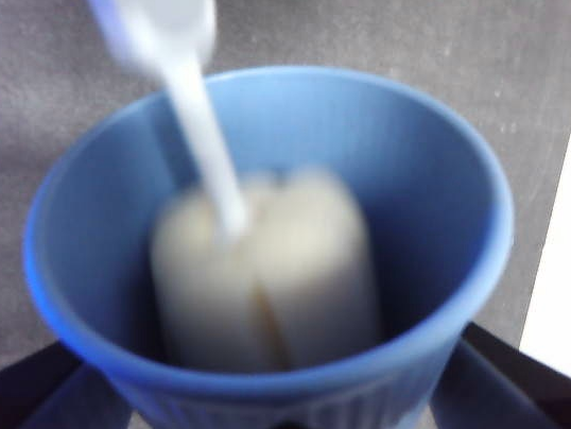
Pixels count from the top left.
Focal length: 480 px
Measured in 3D, the distance from the cream sponge @ (x=269, y=268) to point (x=542, y=260) is 680 mm.
Checking point (x=371, y=47) against the cream sponge @ (x=269, y=268), the farther from the camera turns out to be point (x=371, y=47).
The distance between the lens and point (x=41, y=157) is 177 mm.
The depth of point (x=355, y=85) is 103 mm.
